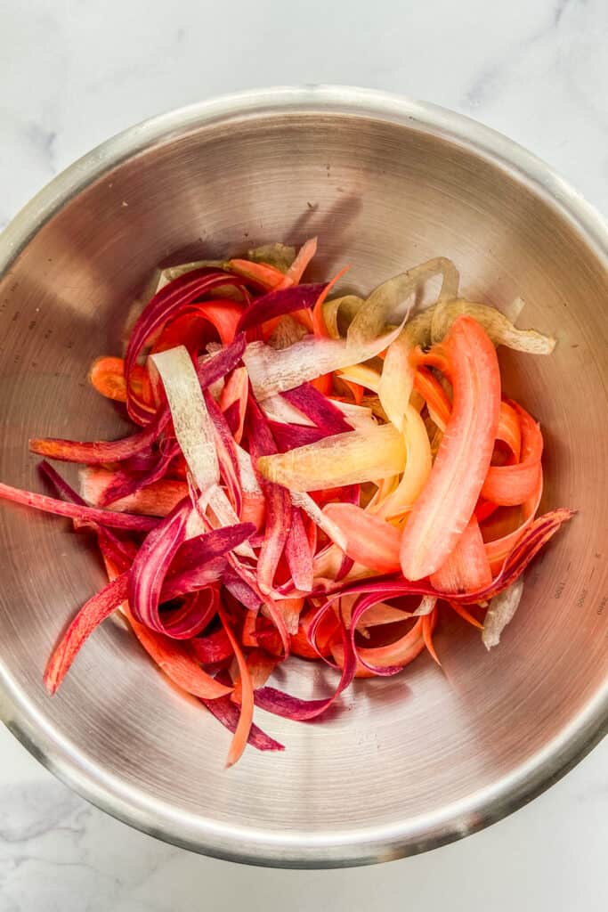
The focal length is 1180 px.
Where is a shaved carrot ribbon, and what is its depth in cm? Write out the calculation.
Position in the image: (456, 451)
Edges: (426, 575), (483, 331)
Apparent size = sqrt((483 - 426)^2 + (575 - 331)^2) = 251 px
Actual size: about 8.5 cm
Distance from the camera = focal length * actual size / apparent size = 1180 * 8.5 / 251 = 40.0 cm
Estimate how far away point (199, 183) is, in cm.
39.3
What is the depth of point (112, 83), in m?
0.46
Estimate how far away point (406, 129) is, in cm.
37.8
